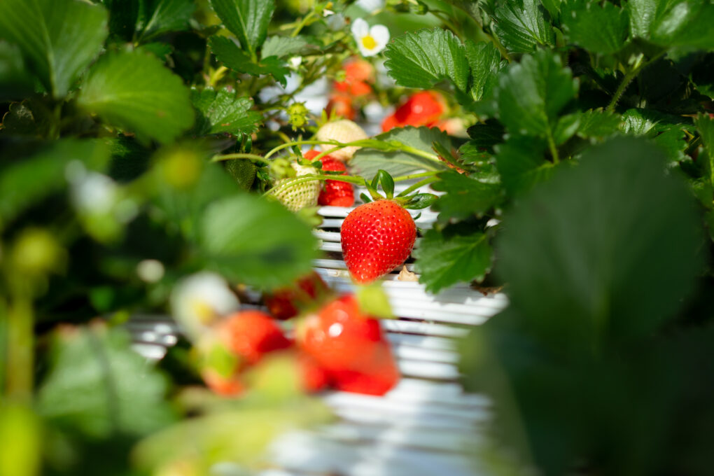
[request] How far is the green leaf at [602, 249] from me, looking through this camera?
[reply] Somewhere near 250 mm.
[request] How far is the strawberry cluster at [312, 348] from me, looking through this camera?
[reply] Somewhere near 275 mm.
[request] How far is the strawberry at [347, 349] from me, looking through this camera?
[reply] Somewhere near 273 mm.
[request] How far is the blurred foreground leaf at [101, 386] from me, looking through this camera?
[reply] Somewhere near 249 mm.
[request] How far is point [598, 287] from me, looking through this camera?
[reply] Somewhere near 247 mm.
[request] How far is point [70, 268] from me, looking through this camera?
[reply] Somewhere near 259 mm.
